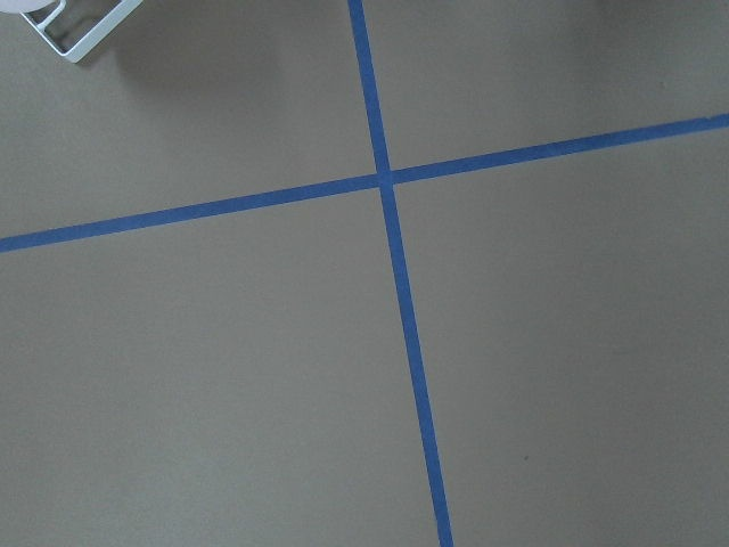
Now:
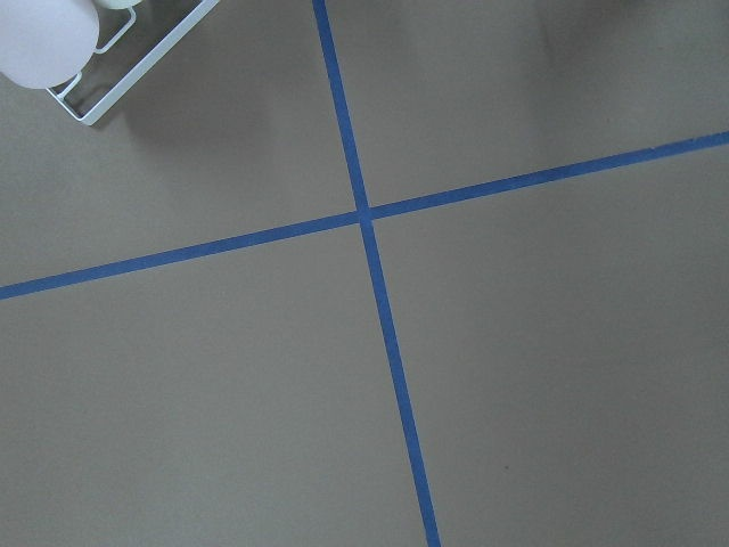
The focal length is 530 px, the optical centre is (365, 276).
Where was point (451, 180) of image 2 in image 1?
[484, 143]
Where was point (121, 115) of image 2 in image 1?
[110, 53]
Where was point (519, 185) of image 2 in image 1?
[559, 152]
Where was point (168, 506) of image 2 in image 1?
[158, 489]
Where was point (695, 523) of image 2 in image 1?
[721, 522]
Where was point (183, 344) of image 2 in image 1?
[179, 315]
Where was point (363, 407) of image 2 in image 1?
[375, 390]
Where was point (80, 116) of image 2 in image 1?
[63, 51]
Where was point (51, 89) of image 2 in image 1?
[29, 16]
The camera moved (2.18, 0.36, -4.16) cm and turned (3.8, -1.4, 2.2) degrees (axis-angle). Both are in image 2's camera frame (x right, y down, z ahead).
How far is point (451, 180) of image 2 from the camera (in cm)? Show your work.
Same point in image 1: (484, 143)
Lens distortion: small
With the camera's turn undone = (484, 143) rotated by (-3.8, 1.4, -2.2) degrees = (491, 175)
Disparity in x = 491 - 451 = 40 px
Pixels from centre = 491 - 365 = 126 px
Depth = (focal length * move right - pixels from centre * move ahead) / disparity = (530 * 2.18 - 126 * (-4.16)) / 40 = (1155.4 - (-524.16)) / 40 = 1679.56 / 40 = 42.0 cm
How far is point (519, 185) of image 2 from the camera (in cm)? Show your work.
Same point in image 1: (559, 152)
Lens distortion: small
With the camera's turn undone = (559, 152) rotated by (-3.8, 1.4, -2.2) degrees = (567, 180)
Disparity in x = 567 - 519 = 48 px
Pixels from centre = 567 - 365 = 202 px
Depth = (focal length * move right - pixels from centre * move ahead) / disparity = (530 * 2.18 - 202 * (-4.16)) / 48 = (1155.4 - (-840.32)) / 48 = 1995.72 / 48 = 41.6 cm
